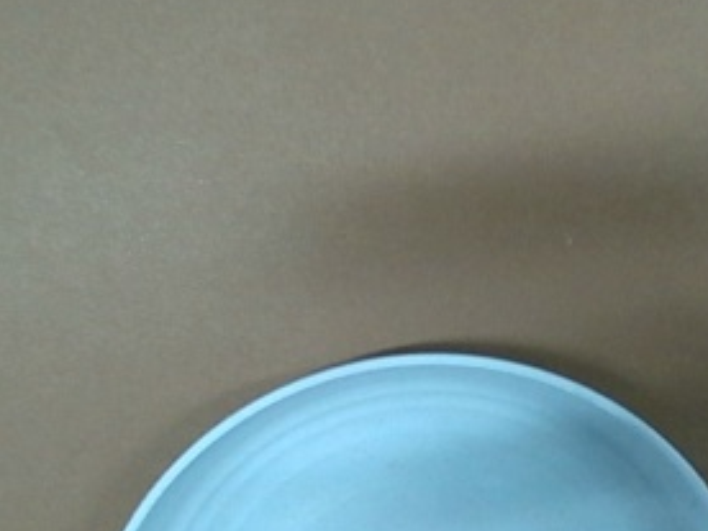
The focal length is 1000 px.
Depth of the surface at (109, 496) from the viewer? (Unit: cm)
About 30.9cm.
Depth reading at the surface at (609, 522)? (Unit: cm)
About 28.9cm.
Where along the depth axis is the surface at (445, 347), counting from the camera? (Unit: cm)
About 29.9cm.
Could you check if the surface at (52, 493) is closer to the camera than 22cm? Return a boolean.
False
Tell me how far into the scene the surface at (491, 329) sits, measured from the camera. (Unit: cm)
About 29.7cm.
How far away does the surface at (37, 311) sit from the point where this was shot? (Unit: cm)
About 30.7cm.
